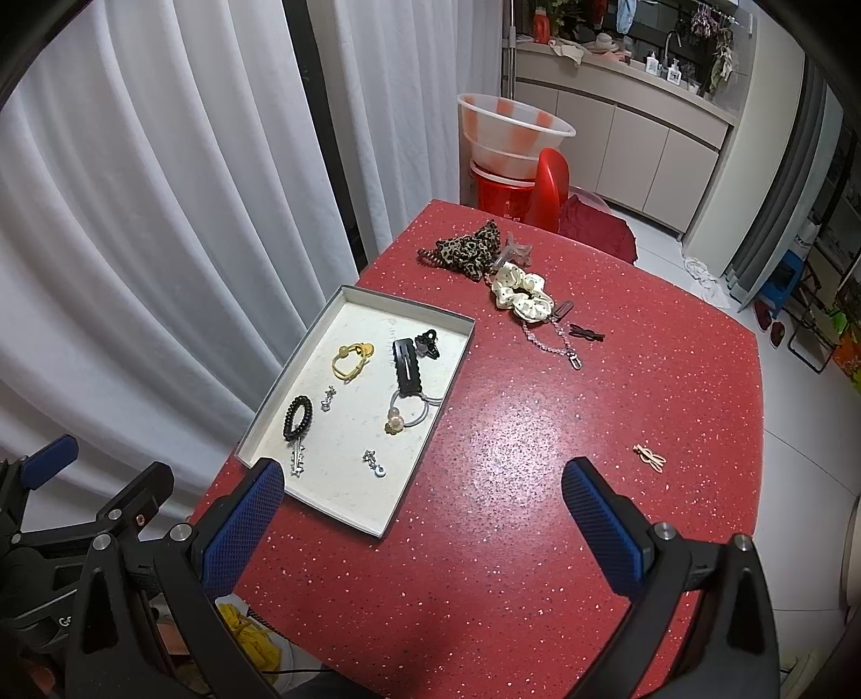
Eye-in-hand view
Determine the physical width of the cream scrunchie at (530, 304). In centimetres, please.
Close to 9.3 cm.
